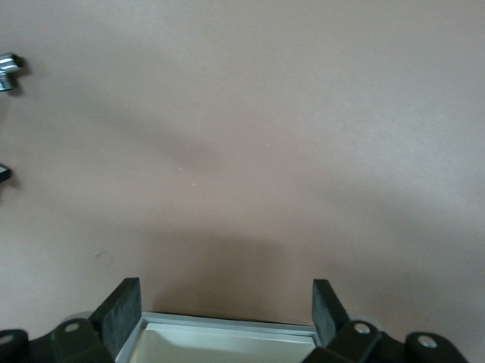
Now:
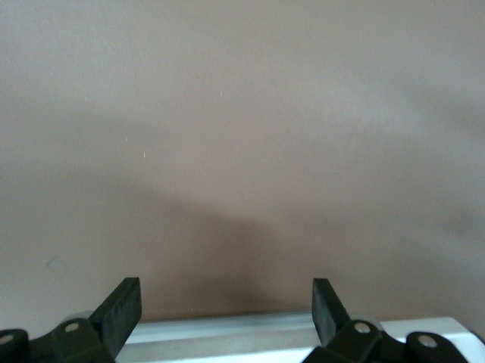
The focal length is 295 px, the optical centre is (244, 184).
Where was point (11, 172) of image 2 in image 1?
[79, 179]
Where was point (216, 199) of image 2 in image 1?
[246, 229]
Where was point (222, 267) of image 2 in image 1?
[240, 282]
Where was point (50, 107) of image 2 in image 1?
[120, 133]
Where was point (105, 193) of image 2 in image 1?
[154, 210]
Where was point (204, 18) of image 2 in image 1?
[265, 81]
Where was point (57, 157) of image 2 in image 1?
[119, 174]
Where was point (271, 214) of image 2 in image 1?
[290, 248]
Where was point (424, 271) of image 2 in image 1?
[407, 313]
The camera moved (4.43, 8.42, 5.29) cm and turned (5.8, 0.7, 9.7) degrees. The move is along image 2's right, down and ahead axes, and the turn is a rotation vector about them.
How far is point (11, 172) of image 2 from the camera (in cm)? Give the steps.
Same point in image 1: (79, 179)
Lens distortion: small
With the camera's turn undone = (79, 179) rotated by (-5.8, -0.7, -9.7) degrees = (77, 238)
Shift in x = 77 − 11 = 66 px
Pixels from centre = 77 − 244 = -167 px
Depth = (focal length × move right − pixels from centre × move ahead) / shift = (295 × 4.43 − (-167) × 5.29) / 66 = (1306.85 − (-883.43)) / 66 = 2190.28 / 66 = 33.2 cm
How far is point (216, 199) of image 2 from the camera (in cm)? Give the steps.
Same point in image 1: (246, 229)
Lens distortion: small
With the camera's turn undone = (246, 229) rotated by (-5.8, -0.7, -9.7) degrees = (253, 259)
Shift in y = 259 − 199 = 60 px
Pixels from centre = 259 − 184 = 75 px
Depth = (focal length × move down − pixels from centre × move ahead) / shift = (295 × 8.42 − 75 × 5.29) / 60 = (2483.9 − 396.75) / 60 = 2087.15 / 60 = 34.8 cm
